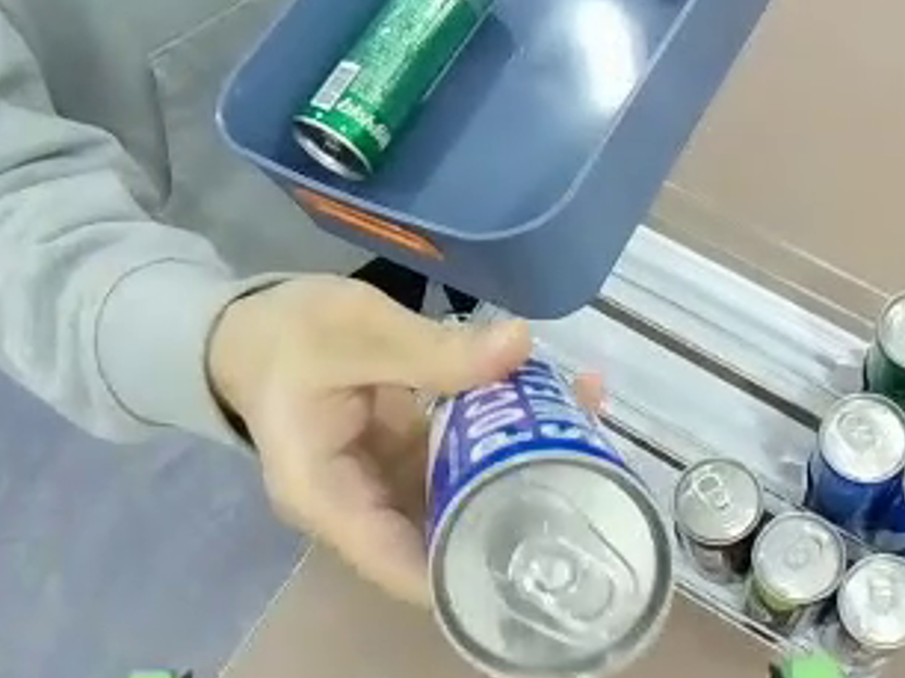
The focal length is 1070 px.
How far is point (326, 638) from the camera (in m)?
0.721
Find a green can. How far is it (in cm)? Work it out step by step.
Position in the image: (439, 4)
Endpoints: (364, 33), (432, 85)
Size in pixels = √((432 - 364)² + (85 - 33)²) = 86 px
True size ≈ 4.6 cm
Depth = focal length · true size / size in pixels = 1070 · 4.6 / 86 = 57.2 cm
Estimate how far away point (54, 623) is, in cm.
172.3
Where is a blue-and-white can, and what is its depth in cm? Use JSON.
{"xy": [868, 439], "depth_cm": 55.9}
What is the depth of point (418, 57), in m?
0.544
